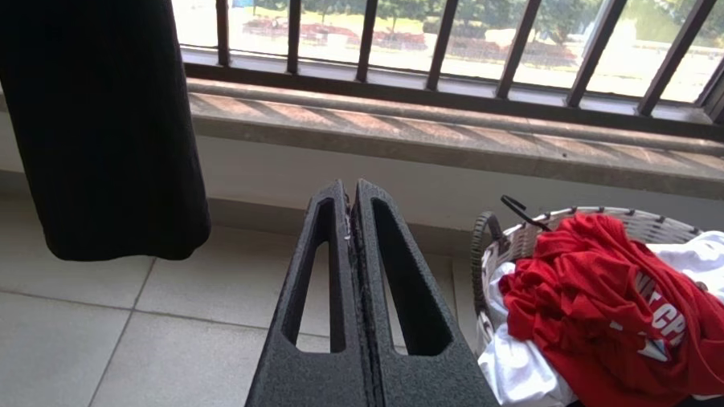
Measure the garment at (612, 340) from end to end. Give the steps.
Physical size ≈ 16.4 cm
Endpoints: (569, 383), (680, 273)
Size in pixels = √((680 − 569)² + (383 − 273)²) = 156 px
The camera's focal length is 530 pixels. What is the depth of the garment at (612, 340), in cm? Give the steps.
Depth = focal length × physical size / size in pixels = 530 × 16.4 / 156 = 55.7 cm
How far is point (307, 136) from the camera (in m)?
0.995
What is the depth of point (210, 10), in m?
1.012
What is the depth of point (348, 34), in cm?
100.2
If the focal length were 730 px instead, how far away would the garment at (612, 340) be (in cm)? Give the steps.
Depth = focal length × physical size / size in pixels = 730 × 16.4 / 156 = 76.7 cm
